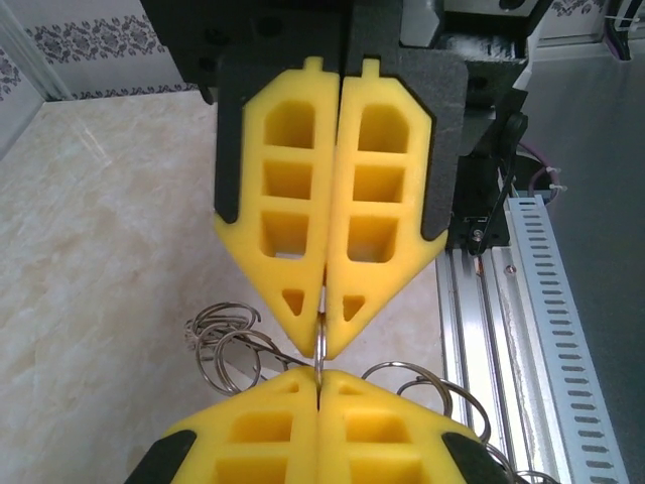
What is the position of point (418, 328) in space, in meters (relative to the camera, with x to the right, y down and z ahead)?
(0.103, 0.083, 0.397)

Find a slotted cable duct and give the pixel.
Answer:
(550,303)

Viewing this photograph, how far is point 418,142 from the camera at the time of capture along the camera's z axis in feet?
0.28

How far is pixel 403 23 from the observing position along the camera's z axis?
0.279 ft

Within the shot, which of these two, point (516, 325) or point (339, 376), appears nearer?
point (339, 376)

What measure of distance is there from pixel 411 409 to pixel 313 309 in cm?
2.9

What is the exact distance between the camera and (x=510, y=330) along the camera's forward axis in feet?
1.26

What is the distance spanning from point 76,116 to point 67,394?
528 millimetres

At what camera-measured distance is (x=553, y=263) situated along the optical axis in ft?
1.36

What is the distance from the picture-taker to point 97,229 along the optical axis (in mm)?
543

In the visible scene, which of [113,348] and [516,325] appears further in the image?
[113,348]

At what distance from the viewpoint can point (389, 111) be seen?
8.6cm

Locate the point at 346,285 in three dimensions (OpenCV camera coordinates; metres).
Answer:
(0.007, 0.009, 0.087)

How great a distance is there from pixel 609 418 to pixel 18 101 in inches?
39.51

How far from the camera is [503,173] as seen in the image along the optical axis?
0.48m

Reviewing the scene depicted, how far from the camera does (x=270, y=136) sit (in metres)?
0.09

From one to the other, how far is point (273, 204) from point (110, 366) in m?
0.42

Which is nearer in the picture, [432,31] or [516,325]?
[432,31]
